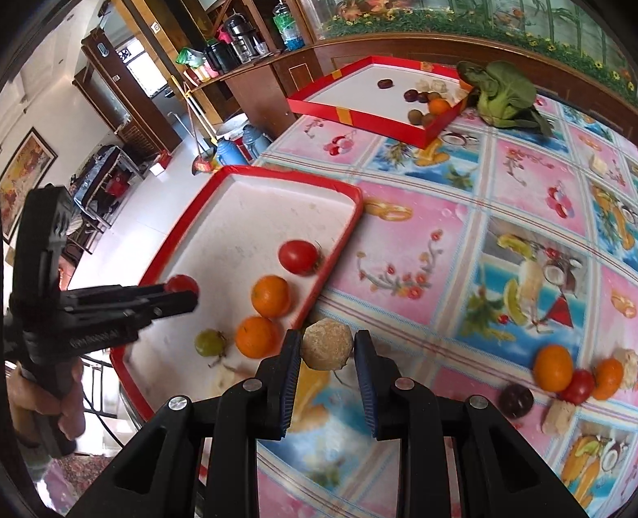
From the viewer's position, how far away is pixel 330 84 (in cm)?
40.9

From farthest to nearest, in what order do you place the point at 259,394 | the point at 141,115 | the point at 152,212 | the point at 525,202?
the point at 141,115
the point at 152,212
the point at 525,202
the point at 259,394

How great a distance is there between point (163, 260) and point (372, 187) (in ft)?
0.857

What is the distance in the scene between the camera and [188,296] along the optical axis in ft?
0.582

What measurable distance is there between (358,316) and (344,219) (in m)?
0.098

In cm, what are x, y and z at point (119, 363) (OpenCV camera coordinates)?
(-25.2, 12.5, 21.7)

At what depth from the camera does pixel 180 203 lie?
6.298 ft

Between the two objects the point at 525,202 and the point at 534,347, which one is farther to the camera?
the point at 525,202

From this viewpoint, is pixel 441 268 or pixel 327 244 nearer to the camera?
pixel 441 268

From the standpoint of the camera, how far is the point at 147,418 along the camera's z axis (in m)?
0.162

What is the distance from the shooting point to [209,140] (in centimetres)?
194.7

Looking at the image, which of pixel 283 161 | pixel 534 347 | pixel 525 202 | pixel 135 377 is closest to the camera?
pixel 534 347

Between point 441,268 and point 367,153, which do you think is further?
point 367,153

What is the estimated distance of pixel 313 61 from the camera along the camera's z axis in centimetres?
106.0

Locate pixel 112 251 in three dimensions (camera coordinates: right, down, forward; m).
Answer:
(-2.304, -0.120, 2.092)

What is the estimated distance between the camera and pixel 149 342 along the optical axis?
0.775ft

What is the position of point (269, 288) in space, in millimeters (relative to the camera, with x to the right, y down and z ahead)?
(-39, 23, 194)

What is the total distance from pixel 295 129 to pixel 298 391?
0.359 m

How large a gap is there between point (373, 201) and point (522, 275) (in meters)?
0.163

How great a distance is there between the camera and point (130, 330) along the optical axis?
0.367 ft

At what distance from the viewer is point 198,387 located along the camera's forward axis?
194 millimetres

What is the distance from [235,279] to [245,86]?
150.1cm

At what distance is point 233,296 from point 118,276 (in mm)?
2377
